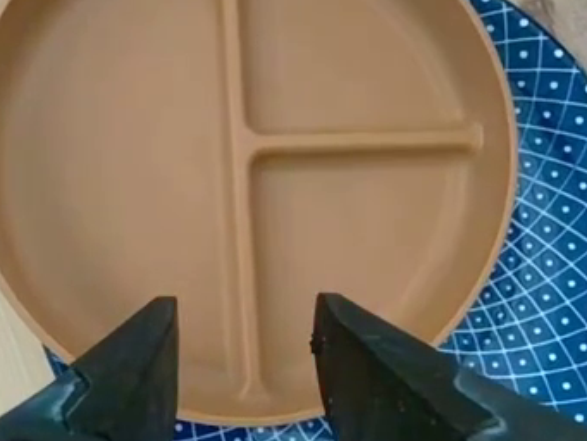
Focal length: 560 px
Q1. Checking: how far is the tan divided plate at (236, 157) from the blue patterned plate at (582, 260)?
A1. 128 millimetres

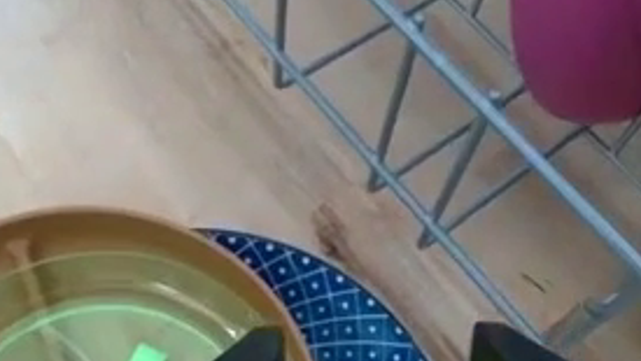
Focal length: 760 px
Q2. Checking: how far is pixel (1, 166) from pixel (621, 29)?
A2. 278 millimetres

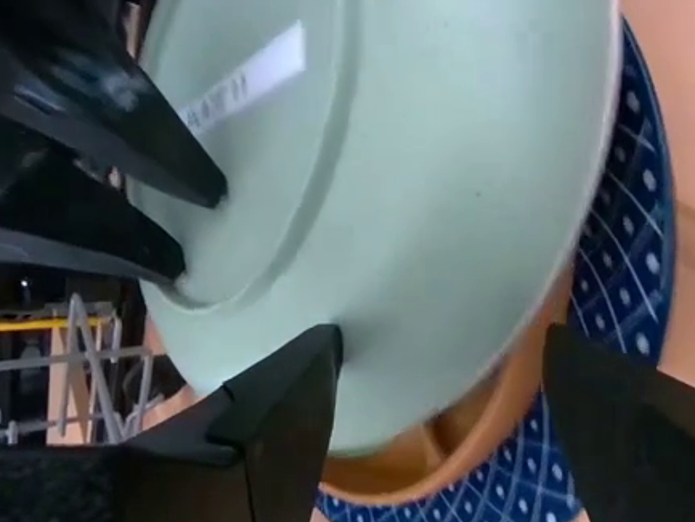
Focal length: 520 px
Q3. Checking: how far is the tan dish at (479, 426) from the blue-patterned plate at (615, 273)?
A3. 50 millimetres

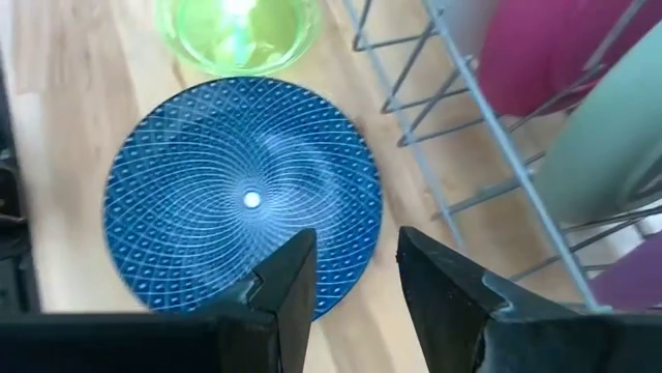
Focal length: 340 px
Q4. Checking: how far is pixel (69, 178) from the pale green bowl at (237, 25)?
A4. 208 millimetres

